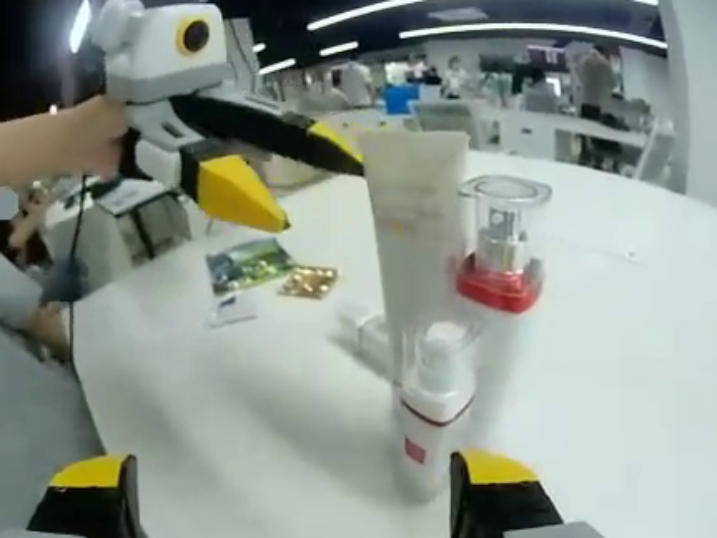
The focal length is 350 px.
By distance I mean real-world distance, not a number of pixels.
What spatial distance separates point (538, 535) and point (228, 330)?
357mm

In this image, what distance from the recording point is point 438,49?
451.4 centimetres

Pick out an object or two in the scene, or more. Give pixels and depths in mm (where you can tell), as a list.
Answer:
- white squeeze tube [416,235]: 173 mm
- red band [438,420]
- red collar [498,277]: 146 mm

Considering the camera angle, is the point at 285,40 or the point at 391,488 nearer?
the point at 391,488

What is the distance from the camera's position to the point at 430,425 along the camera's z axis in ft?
0.47

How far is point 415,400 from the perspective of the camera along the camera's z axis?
14.5 centimetres

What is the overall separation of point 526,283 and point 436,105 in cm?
205.6

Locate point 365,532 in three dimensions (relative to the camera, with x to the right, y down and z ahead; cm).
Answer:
(1.1, 15.1, 16.4)

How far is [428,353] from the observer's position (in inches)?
5.43

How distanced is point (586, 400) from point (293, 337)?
0.28 metres

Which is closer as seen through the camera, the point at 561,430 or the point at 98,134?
the point at 98,134

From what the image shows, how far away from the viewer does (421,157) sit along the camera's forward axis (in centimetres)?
15.6

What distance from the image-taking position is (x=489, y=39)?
4.09m

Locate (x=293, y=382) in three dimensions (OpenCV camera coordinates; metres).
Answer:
(-0.053, 0.096, 0.284)

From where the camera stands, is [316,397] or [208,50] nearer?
[208,50]

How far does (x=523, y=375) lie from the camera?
261mm

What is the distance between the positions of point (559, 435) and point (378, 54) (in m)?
5.51

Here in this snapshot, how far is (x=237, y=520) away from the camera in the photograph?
17.0 cm
